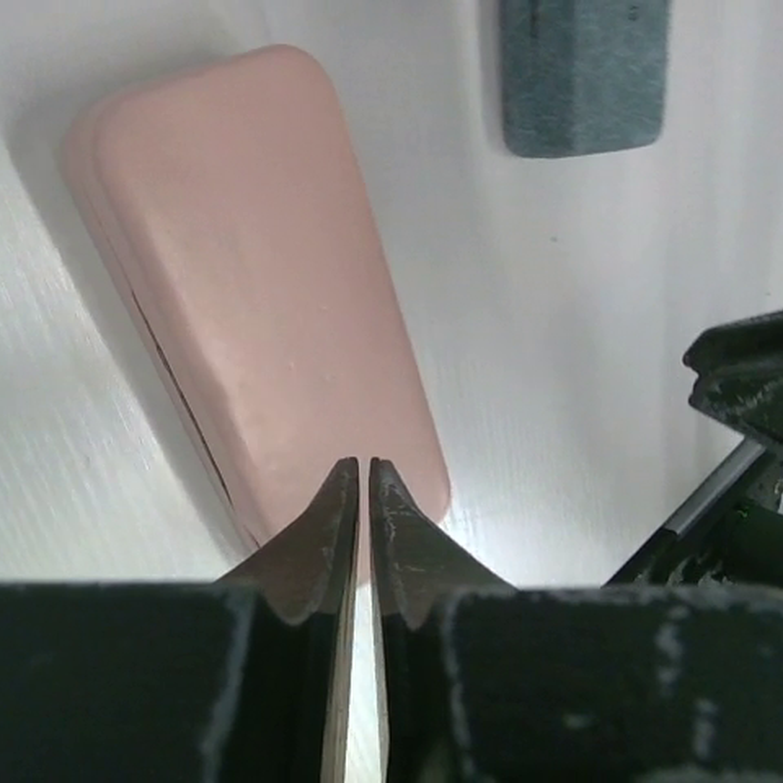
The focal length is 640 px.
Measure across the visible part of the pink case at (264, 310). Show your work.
Physical span ≈ 7.2 cm
Endpoints: (148, 347), (387, 272)
Apparent span = √((387 − 148)² + (347 − 272)²) = 250 px
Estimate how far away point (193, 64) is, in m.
0.171
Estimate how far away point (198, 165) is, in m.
0.151
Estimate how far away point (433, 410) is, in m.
0.260
